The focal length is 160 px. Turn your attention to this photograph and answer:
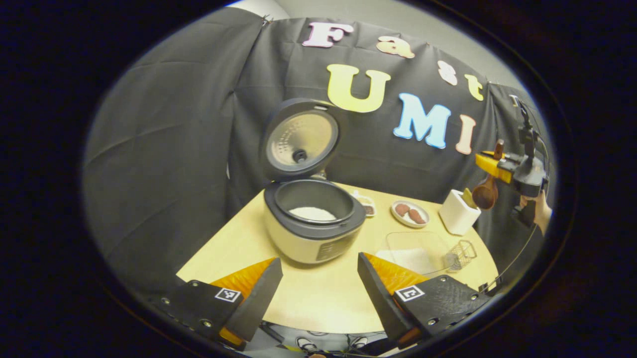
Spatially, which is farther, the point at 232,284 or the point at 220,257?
the point at 220,257

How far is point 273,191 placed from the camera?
1.423 feet

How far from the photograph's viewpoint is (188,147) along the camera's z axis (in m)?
0.57

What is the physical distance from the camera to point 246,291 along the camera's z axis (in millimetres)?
72

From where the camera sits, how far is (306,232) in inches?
12.22

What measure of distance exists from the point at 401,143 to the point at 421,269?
0.73 meters

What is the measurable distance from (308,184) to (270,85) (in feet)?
2.42

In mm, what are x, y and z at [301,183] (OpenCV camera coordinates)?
(-58, -3, 497)

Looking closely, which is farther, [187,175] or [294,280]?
[187,175]

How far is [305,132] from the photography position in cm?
41.5

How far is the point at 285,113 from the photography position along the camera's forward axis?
0.31 metres

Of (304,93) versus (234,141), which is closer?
(304,93)

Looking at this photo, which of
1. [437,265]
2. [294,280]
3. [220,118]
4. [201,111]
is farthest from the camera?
[220,118]

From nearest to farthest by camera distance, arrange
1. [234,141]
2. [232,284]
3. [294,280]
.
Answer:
[232,284]
[294,280]
[234,141]

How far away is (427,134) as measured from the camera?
0.74 m

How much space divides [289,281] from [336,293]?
4.77 inches

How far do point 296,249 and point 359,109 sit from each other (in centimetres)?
79.5

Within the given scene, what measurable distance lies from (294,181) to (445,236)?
71.6 centimetres

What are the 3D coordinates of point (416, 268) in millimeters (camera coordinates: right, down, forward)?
(312, 311, 372)

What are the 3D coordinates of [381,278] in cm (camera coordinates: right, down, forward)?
(4.4, 7.7, 8.9)

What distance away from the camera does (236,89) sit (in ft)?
2.37

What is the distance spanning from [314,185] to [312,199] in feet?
0.17

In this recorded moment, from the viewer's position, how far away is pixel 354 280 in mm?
344
